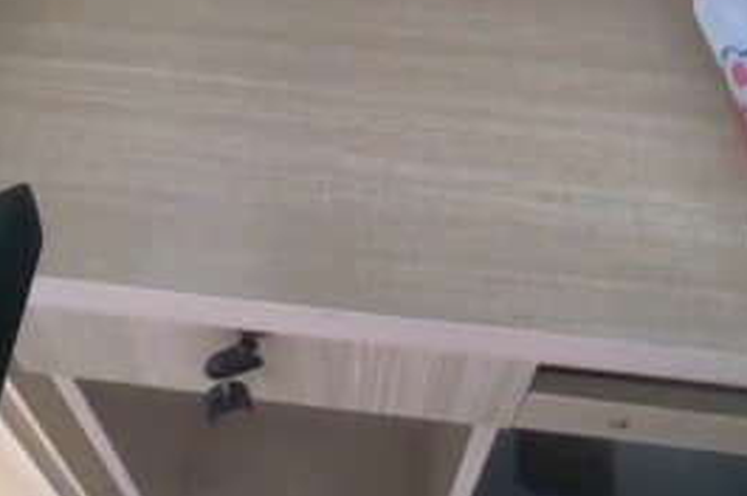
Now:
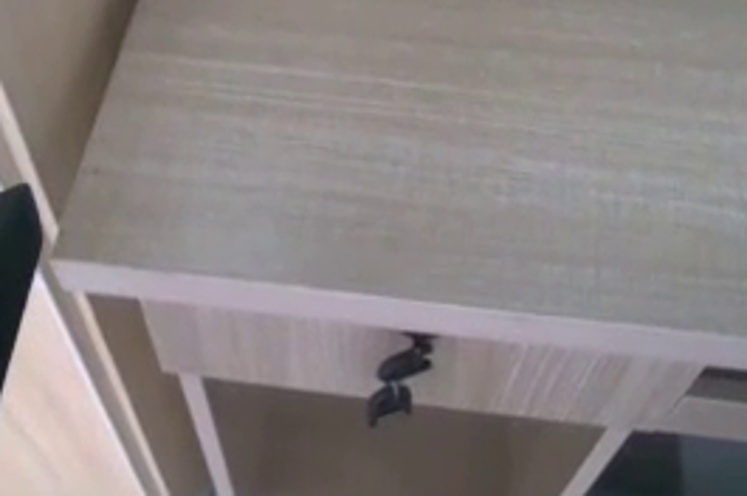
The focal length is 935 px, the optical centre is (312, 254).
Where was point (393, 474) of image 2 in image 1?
[314, 473]
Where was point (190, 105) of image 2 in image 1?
[28, 104]
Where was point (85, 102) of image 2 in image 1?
out of view
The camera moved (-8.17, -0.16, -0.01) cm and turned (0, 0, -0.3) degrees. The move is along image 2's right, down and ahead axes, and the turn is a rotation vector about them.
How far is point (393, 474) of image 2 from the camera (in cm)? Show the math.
In image 1: (314, 473)
Lens distortion: small
With the camera's turn undone = (314, 473) rotated by (0, 0, 0.3) degrees = (313, 473)
Shift in x = 313 - 393 = -80 px
Pixels from centre = 313 - 312 = 1 px
Depth = (focal length * move right - pixels from centre * move ahead) / shift = (935 * (-8.17) - 1 * (-0.01)) / (-80) = (-7638.95 - (-0.01)) / (-80) = -7638.94 / (-80) = 95.5 cm
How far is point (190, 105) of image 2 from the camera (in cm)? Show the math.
In image 1: (28, 104)
Lens distortion: small
With the camera's turn undone = (28, 104) rotated by (0, 0, 0.3) degrees = (29, 103)
Shift in x = 29 - 190 = -161 px
Pixels from centre = 29 - 312 = -283 px
Depth = (focal length * move right - pixels from centre * move ahead) / shift = (935 * (-8.17) - (-283) * (-0.01)) / (-161) = (-7638.95 - 2.83) / (-161) = -7641.78 / (-161) = 47.5 cm
